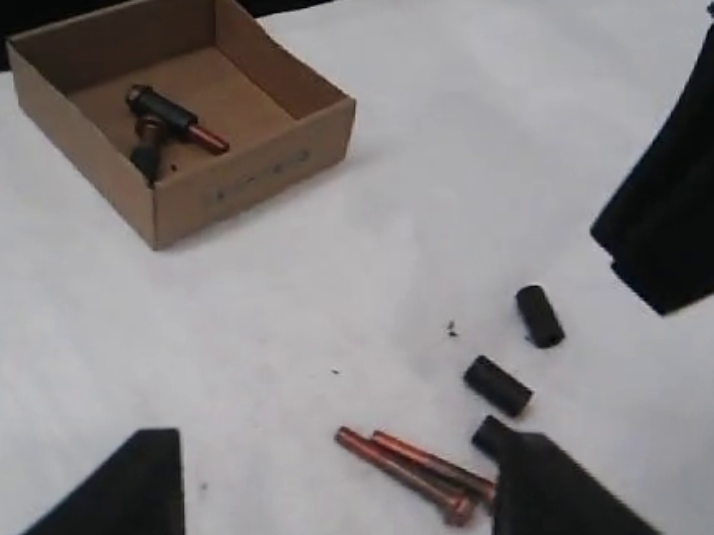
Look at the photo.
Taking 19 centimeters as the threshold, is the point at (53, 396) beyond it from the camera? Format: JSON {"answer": true}
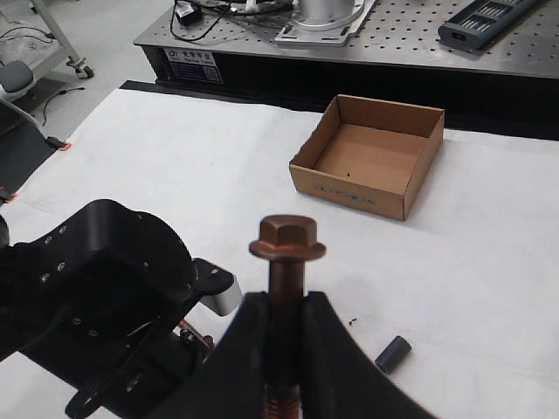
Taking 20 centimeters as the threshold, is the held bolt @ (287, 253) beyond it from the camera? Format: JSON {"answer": false}
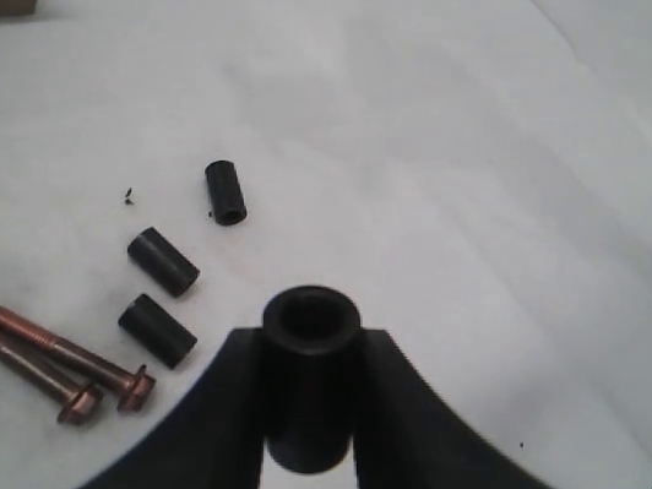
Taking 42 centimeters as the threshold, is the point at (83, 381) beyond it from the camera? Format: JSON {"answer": false}
